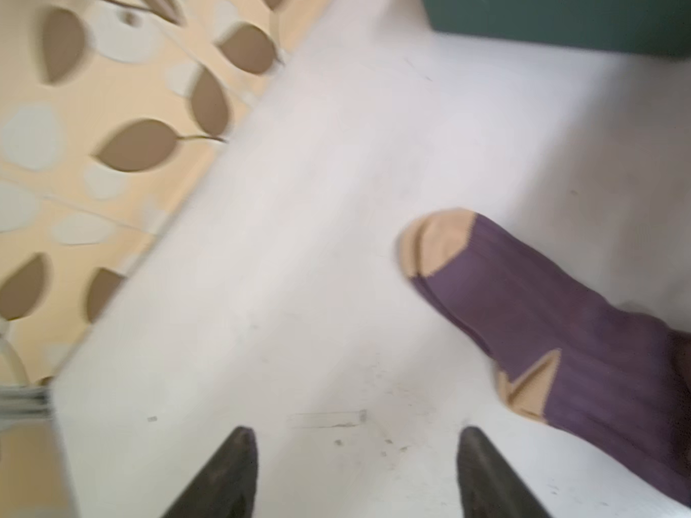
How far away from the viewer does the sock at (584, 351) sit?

24 cm.

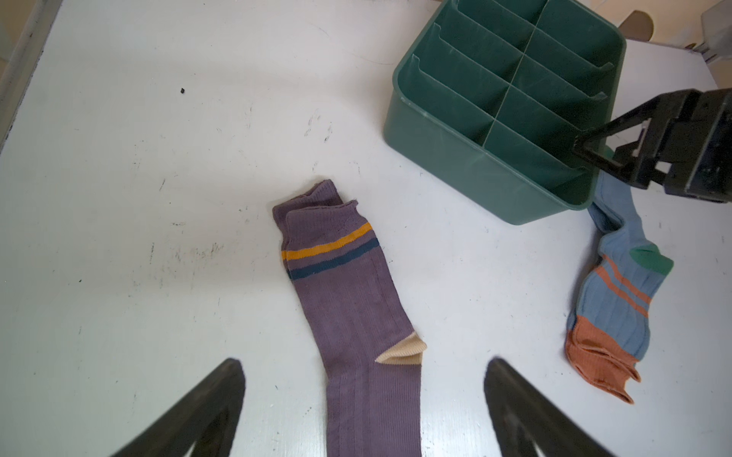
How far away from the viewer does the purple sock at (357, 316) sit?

26 cm.

